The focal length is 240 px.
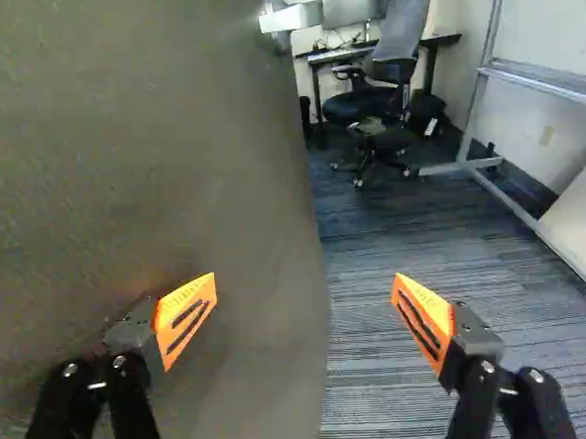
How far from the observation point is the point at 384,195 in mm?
1644

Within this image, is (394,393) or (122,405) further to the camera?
(394,393)

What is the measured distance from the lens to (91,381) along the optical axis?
10.1 centimetres

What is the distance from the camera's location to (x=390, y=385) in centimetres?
79.2

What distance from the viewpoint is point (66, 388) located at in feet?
0.302

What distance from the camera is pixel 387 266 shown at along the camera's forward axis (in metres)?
1.183

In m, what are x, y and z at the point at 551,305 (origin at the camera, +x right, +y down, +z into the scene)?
(1.034, 0.344, 0.880)

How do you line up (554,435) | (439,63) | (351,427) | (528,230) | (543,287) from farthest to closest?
(439,63), (528,230), (543,287), (351,427), (554,435)

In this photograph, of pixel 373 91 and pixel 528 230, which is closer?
pixel 528 230

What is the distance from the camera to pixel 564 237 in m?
1.008

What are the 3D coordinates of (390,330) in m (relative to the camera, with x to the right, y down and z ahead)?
(0.396, 0.453, 0.937)

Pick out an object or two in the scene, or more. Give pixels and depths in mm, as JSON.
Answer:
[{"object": "desk", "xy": [339, 54], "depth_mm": 1982}]

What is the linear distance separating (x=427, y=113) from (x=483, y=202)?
121.3 cm

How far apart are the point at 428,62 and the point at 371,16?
0.730 metres

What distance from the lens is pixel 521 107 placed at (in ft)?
4.538

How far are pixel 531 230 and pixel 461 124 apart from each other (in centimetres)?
125.7

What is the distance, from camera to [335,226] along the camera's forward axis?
1.485 meters

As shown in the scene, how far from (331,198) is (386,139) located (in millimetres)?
950
